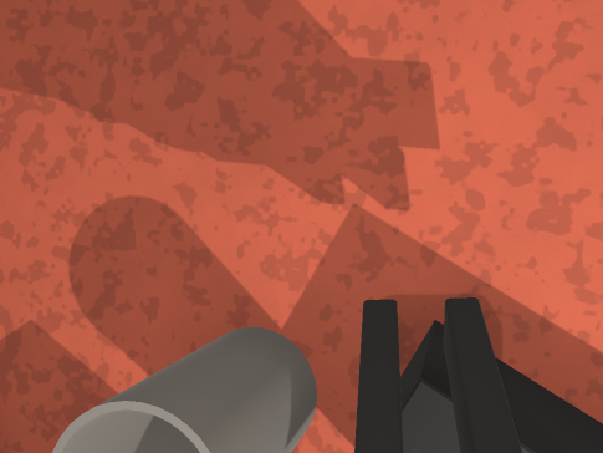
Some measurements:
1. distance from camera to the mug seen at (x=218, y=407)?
about 17.7 centimeters
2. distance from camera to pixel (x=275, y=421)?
about 19.7 centimeters
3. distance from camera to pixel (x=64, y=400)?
about 29.4 centimeters
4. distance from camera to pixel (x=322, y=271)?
about 23.9 centimeters
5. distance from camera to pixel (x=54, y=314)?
about 29.3 centimeters
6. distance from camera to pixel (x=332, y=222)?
about 23.6 centimeters
